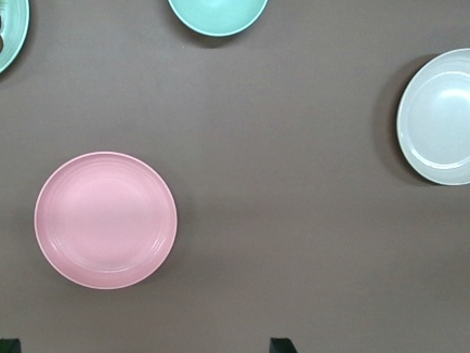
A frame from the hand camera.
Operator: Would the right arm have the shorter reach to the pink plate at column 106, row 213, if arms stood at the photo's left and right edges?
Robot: no
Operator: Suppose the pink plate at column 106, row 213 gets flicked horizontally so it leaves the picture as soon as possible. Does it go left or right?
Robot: left
